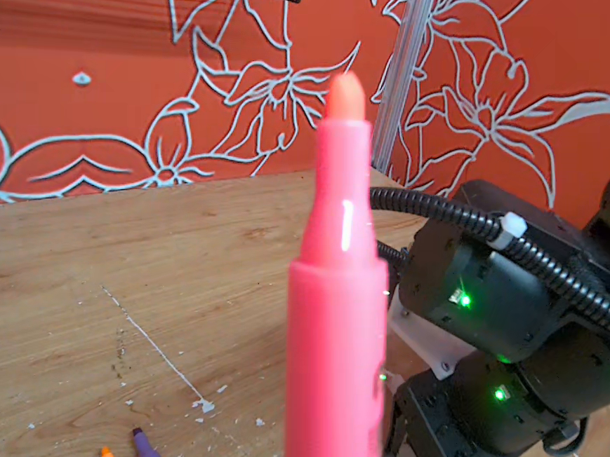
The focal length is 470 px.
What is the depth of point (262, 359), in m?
0.425
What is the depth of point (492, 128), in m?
0.828
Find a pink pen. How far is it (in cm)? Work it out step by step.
Pixel: (338, 272)
Opposite edges: (287, 362), (381, 365)
Apparent size = √((381 − 287)² + (365 − 362)²) = 94 px
Real size ≈ 1.4 cm
Depth = focal length × real size / apparent size = 470 × 1.4 / 94 = 7.0 cm
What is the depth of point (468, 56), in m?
0.849
